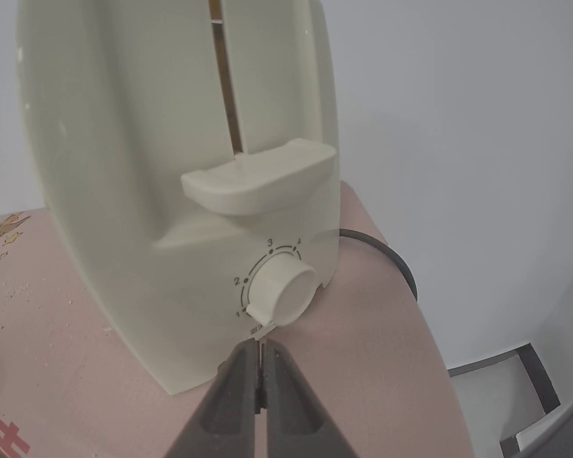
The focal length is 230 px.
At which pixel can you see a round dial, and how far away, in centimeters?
(278,292), 8.2 centimeters

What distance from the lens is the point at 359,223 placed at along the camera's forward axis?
21.5 cm

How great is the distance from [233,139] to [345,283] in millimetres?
117

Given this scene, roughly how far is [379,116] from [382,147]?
3.9cm

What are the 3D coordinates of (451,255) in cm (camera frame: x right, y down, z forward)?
(28.7, 4.6, 35.9)

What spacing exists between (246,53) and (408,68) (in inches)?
10.43

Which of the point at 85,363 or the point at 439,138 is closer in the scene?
the point at 85,363

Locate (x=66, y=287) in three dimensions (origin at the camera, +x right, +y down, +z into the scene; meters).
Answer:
(-0.184, 0.051, 0.141)

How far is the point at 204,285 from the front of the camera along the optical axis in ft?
0.24

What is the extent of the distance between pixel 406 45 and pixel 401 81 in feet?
0.15

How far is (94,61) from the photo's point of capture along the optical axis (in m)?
0.03

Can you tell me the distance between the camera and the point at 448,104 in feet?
0.80

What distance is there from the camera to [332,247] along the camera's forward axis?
13.7 cm

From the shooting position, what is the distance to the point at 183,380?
8.3 cm

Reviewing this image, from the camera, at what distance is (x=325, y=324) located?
122 mm

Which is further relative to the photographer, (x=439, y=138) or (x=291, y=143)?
(x=439, y=138)

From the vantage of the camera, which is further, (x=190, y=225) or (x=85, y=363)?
(x=85, y=363)

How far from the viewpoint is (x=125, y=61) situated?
3.9 cm
